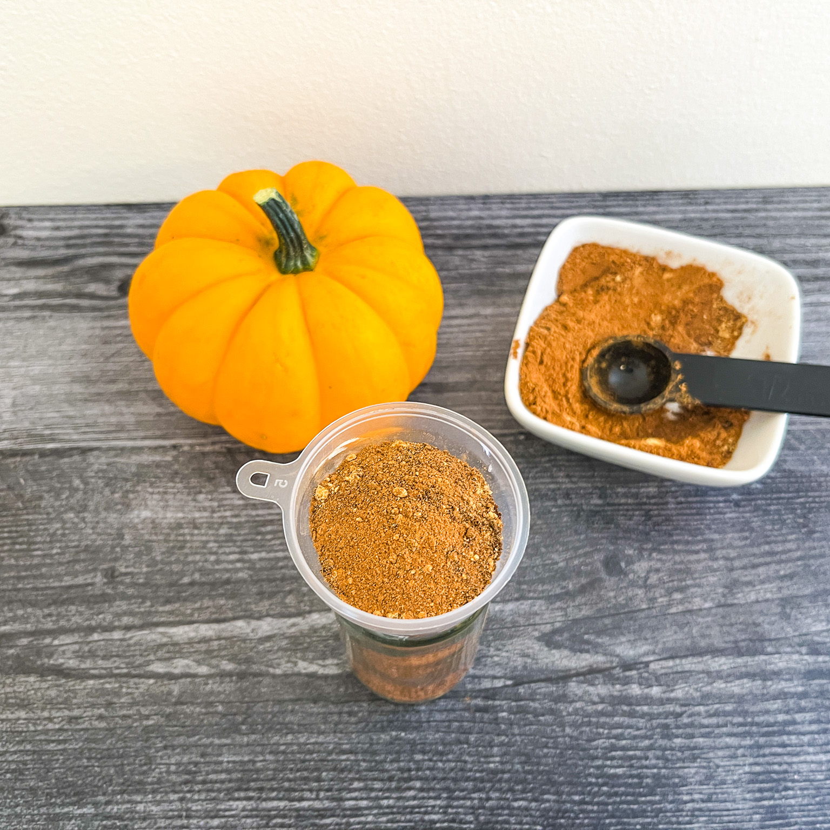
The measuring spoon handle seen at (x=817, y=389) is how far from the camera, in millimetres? 240 millimetres.
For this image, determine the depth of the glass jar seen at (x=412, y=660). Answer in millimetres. 226 millimetres.
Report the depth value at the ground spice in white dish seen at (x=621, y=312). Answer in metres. 0.277 metres.
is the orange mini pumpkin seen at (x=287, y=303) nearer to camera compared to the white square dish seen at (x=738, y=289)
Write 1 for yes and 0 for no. 1
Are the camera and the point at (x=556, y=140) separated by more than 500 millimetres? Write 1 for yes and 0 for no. 0
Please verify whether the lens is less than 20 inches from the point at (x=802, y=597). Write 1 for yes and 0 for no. 1
